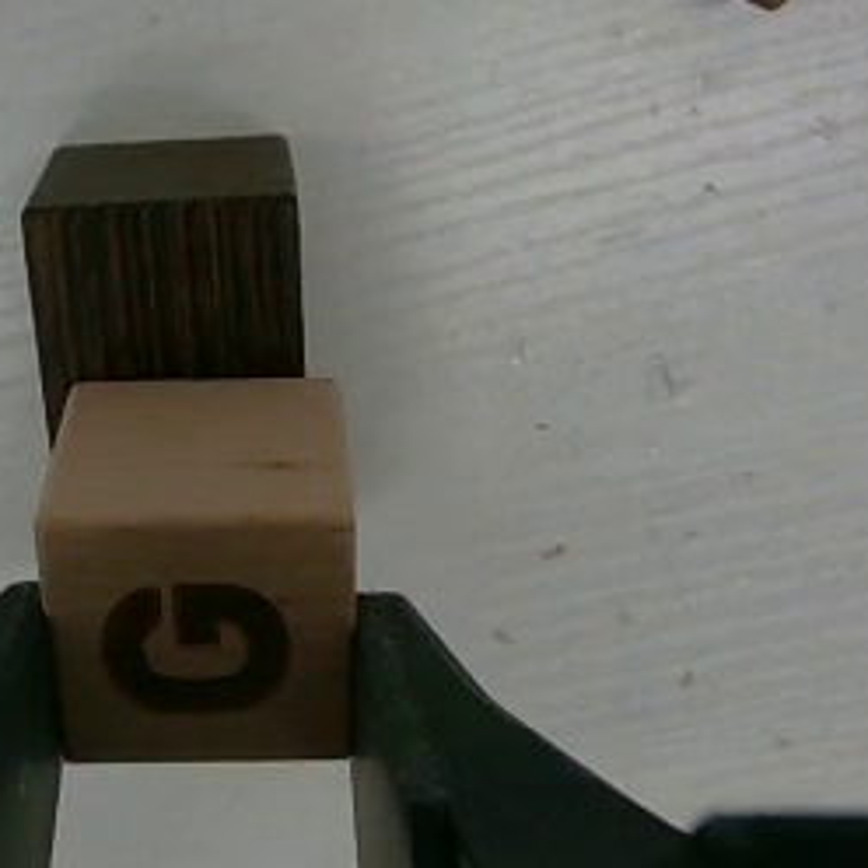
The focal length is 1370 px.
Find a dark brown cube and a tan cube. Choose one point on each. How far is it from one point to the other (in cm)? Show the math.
Dark brown cube: at (159, 260), depth ≈ 14.6 cm
Tan cube: at (197, 572), depth ≈ 13.0 cm
Offset in the image plane ≈ 3.2 cm
Depth offset = 14.6 − 13.0 = 1.6 cm
Total distance = √(offset in the image plane² + depth offset²) = √(3.2² + 1.6²) = 3.6 cm
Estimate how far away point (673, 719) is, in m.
0.210
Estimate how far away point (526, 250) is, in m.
0.178
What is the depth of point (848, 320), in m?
0.183
